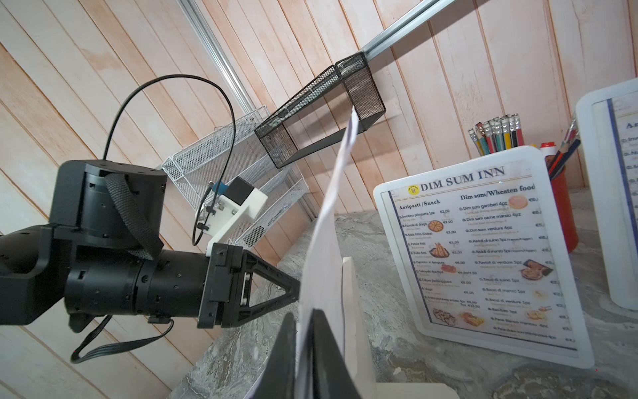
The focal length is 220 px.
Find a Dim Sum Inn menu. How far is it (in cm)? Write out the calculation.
Position in the image: (470, 216)
Edge pixels: (456, 165), (504, 350)
Span in pixels = √((504 - 456)² + (350 - 165)²) = 191 px
Physical span ≈ 22.0 cm
Distance = focal length · physical span / span in pixels = 220 · 22.0 / 191 = 25.3 cm
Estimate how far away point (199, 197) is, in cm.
62.1
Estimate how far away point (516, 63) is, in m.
0.386
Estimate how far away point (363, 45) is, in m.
0.516
